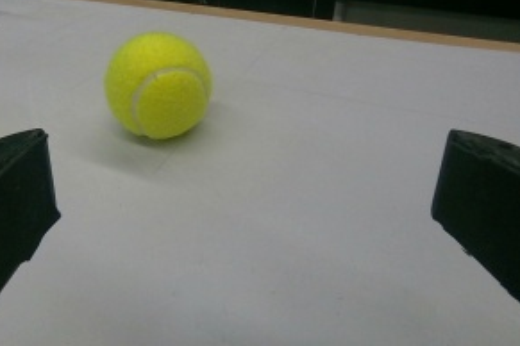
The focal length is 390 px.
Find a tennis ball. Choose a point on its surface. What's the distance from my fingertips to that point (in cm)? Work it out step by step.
Where the fingertips would meet: at (240, 154), depth ≈ 11.2 cm
Tennis ball: at (156, 82), depth ≈ 21.7 cm
Ahead = object depth - fingertip depth = 21.7 - 11.2 = 10.5 cm
Right of the fingertips ≈ -3.9 cm
Down from the fingertips ≈ -3.4 cm
Distance = sqrt(ahead^2 + right^2 + down^2) = sqrt(10.5^2 + (-3.9)^2 + (-3.4)^2) = 11.7 cm
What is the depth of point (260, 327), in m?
0.151
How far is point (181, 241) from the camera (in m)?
0.186
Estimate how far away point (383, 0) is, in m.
1.471
